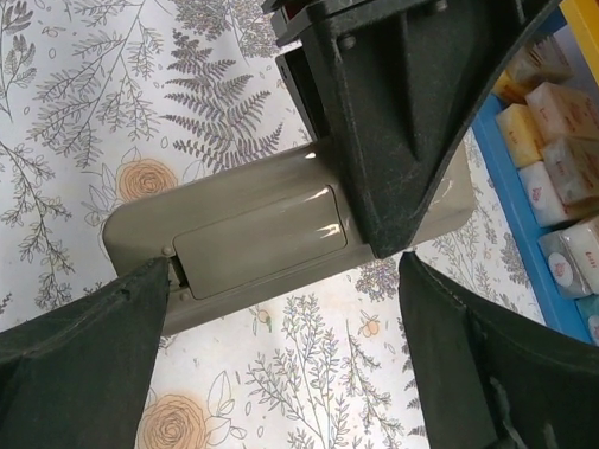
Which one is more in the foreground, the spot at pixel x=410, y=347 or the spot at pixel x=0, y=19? the spot at pixel x=410, y=347
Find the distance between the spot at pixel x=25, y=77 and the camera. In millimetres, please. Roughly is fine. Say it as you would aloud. two hundred seventy-six millimetres
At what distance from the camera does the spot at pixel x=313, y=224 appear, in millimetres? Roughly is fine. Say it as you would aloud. one hundred fifty-six millimetres
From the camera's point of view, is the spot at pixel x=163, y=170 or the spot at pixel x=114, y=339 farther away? the spot at pixel x=163, y=170
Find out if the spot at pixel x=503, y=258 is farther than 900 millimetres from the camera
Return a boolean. false
